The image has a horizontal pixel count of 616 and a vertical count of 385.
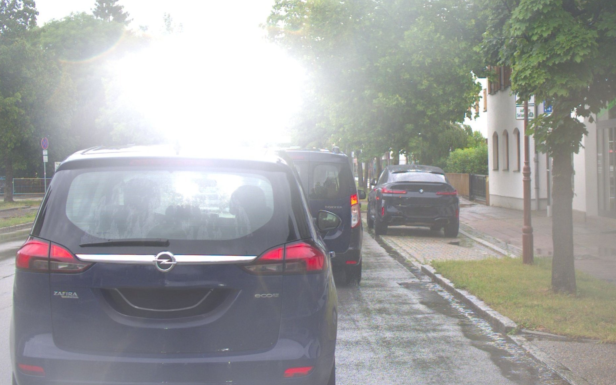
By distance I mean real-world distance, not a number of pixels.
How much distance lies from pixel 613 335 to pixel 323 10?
2918cm

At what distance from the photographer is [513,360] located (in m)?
9.20

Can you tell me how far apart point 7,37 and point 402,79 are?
1414cm

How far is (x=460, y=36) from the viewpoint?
39.4 meters

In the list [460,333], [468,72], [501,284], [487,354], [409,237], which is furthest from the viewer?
[468,72]

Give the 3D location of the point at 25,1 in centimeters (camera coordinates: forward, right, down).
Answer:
(4328, -1072, -719)

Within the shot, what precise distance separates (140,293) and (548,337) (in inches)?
214

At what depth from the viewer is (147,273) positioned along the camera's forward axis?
5.73 metres

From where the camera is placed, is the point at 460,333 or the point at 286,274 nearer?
the point at 286,274

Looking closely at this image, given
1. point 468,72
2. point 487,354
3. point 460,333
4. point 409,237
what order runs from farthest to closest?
1. point 468,72
2. point 409,237
3. point 460,333
4. point 487,354

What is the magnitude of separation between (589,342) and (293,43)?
30.5 meters

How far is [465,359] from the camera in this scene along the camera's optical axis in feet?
30.3

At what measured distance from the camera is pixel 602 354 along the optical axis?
9344 mm

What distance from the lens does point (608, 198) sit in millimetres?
28151

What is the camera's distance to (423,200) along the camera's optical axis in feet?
83.4

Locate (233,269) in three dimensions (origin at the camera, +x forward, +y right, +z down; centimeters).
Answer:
(574, -37, 38)

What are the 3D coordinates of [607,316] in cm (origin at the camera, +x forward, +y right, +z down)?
(1109, 291, 119)

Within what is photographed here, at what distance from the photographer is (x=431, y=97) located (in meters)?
37.6

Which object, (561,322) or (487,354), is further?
(561,322)

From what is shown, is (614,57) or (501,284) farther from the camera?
(501,284)

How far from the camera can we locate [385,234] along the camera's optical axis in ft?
85.6

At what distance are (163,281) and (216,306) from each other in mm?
288

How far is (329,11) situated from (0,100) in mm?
12156
